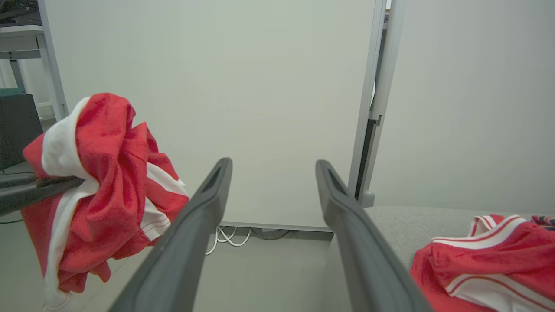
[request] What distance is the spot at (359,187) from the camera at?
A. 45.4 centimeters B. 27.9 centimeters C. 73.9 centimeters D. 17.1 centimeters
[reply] C. 73.9 centimeters
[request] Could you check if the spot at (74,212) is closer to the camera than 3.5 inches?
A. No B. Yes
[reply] A. No
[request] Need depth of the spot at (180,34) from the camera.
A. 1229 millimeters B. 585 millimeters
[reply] B. 585 millimeters
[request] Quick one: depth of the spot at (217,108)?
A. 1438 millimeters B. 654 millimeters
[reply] B. 654 millimeters
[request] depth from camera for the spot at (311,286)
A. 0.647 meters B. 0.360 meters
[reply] A. 0.647 meters
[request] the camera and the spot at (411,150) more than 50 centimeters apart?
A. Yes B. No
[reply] A. Yes
